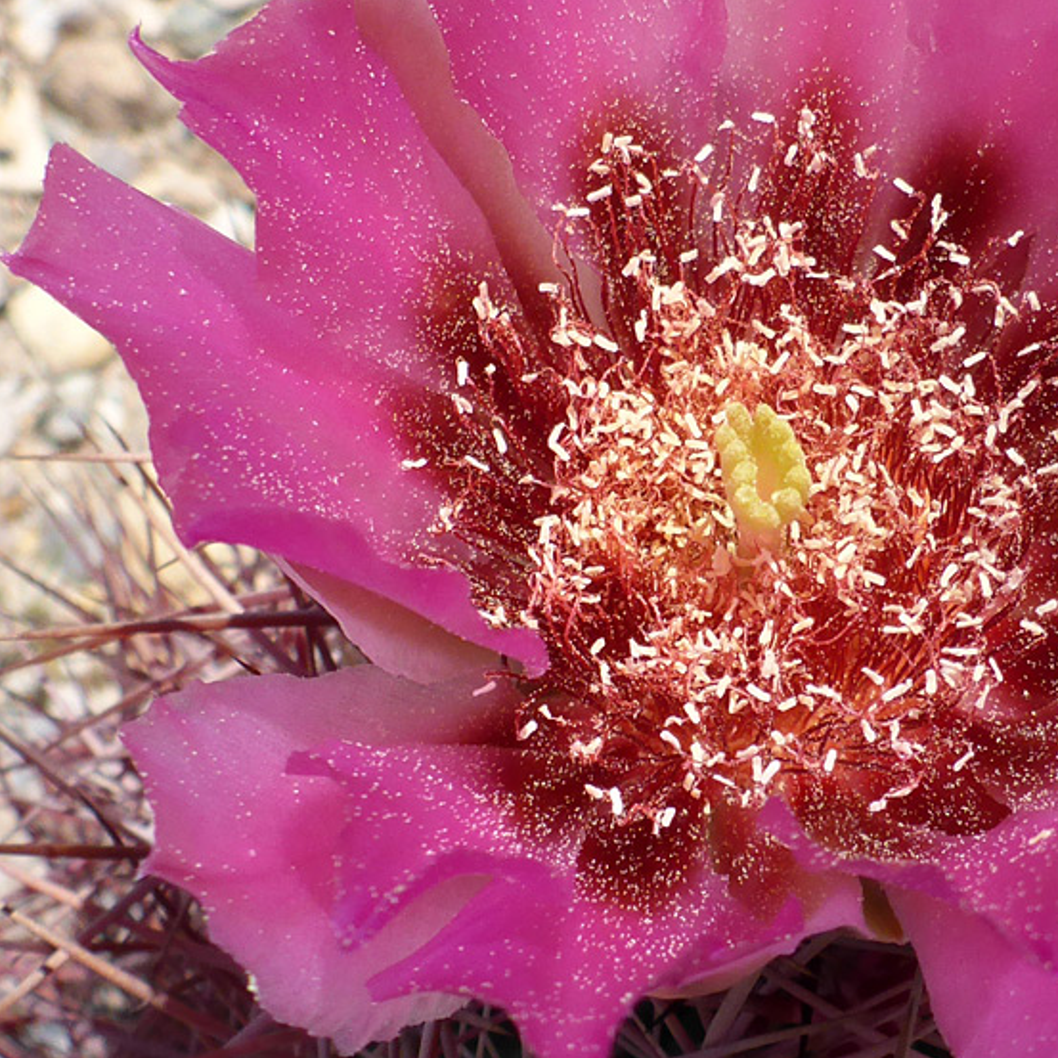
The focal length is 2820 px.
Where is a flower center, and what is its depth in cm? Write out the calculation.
Pixel: (722, 496)
Edge pixels: (727, 125), (808, 831)
Apparent span = sqrt((808 - 727)^2 + (831 - 125)^2) = 711 px
Real span: about 3.8 cm
Depth = focal length * real span / apparent span = 2820 * 3.8 / 711 = 15.1 cm
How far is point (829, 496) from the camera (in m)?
0.156
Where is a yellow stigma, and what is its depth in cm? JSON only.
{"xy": [762, 473], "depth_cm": 15.3}
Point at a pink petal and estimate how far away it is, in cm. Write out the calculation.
Pixel: (536, 905)
Edge pixels: (305, 766), (858, 923)
Apparent span = sqrt((858 - 305)^2 + (923 - 766)^2) = 575 px
Real span: about 2.5 cm
Depth = focal length * real span / apparent span = 2820 * 2.5 / 575 = 12.3 cm
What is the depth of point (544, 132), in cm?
14.9
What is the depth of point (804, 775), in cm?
14.2
